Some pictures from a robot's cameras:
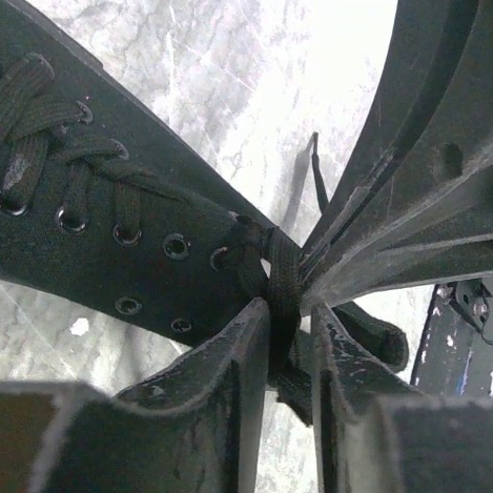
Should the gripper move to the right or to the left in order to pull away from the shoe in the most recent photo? right
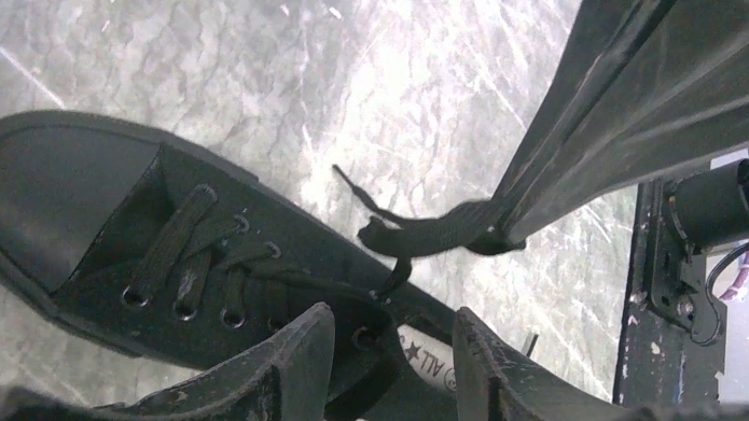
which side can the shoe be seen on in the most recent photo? left
